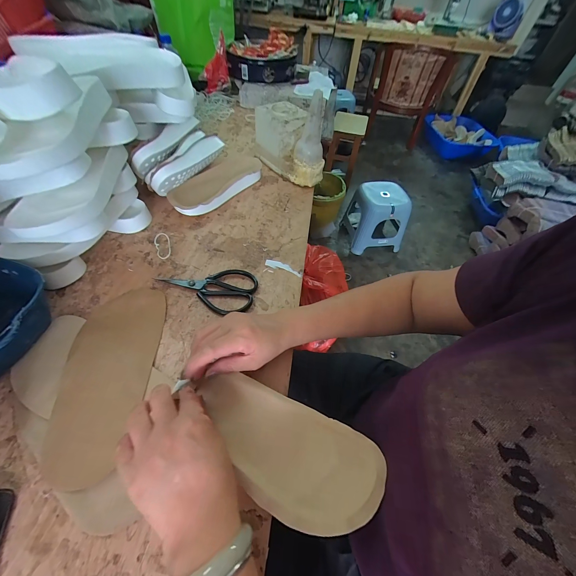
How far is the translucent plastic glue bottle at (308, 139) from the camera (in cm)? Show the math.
Endpoints: (316, 89), (308, 186)
Actual size ≈ 22.7 cm
Size in pixels = √((316 − 308)² + (186 − 89)²) = 97 px
Focal length ≈ 260 px
Distance from the camera = focal length × actual size / size in pixels = 260 × 22.7 / 97 = 60.8 cm
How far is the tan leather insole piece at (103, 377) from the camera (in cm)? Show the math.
Endpoints: (130, 290), (73, 492)
Actual size ≈ 28.2 cm
Size in pixels = √((130 − 73)² + (492 − 290)²) = 210 px
Distance from the camera = focal length × actual size / size in pixels = 260 × 28.2 / 210 = 34.9 cm
